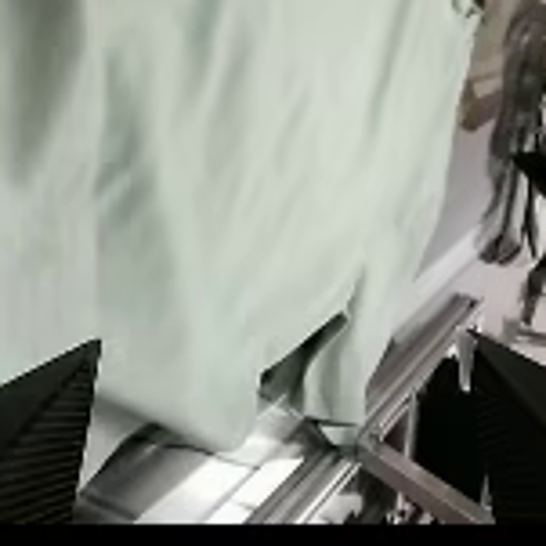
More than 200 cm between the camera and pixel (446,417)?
no

